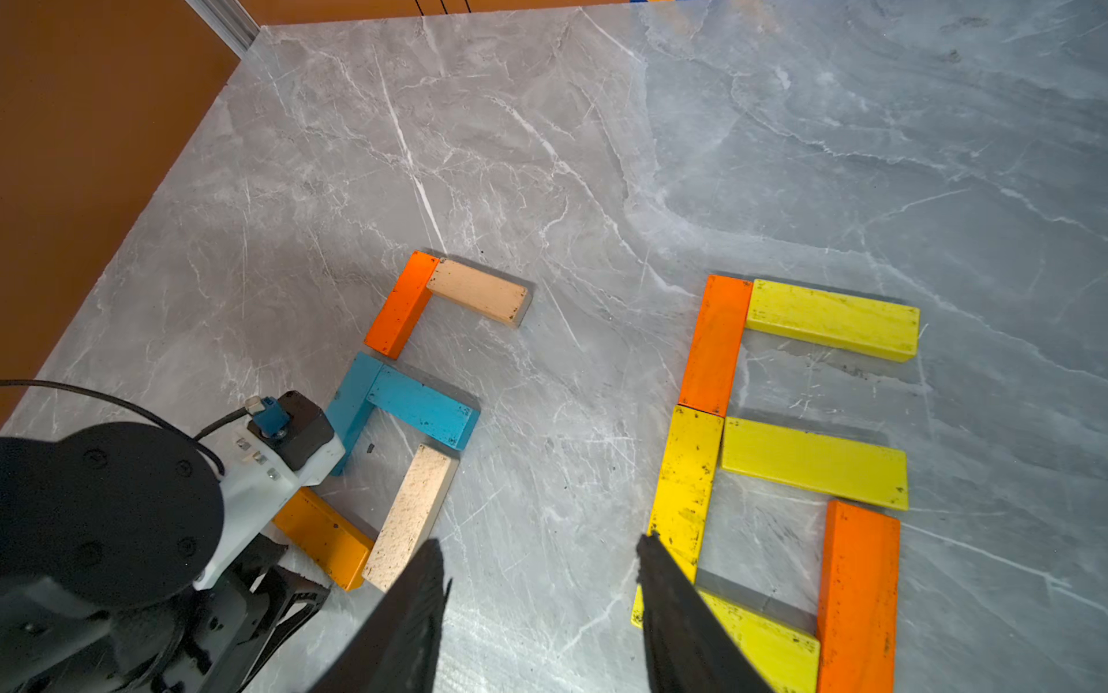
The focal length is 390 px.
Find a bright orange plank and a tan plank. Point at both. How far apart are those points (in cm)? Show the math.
Bright orange plank: at (410, 297), depth ~ 33.2 cm
Tan plank: at (417, 503), depth ~ 27.3 cm
Gap across the image ~ 14.3 cm
Depth gap = 33.2 - 27.3 = 5.9 cm
Straight-line distance = sqrt(gap across the image**2 + depth gap**2) = sqrt(14.3**2 + 5.9**2) = 15.5 cm
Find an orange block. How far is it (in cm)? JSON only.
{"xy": [856, 629], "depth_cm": 19.2}
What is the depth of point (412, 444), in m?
0.30
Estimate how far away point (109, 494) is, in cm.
12.4
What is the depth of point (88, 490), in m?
0.12
